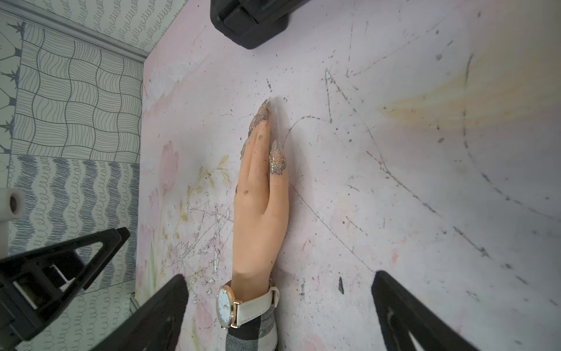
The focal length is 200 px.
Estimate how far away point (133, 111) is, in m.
0.65
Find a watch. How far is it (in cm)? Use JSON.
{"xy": [236, 312], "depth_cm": 17.3}
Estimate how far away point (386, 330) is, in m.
0.09
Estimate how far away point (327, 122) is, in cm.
18.8
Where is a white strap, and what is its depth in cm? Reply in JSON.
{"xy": [254, 307], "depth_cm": 18.0}
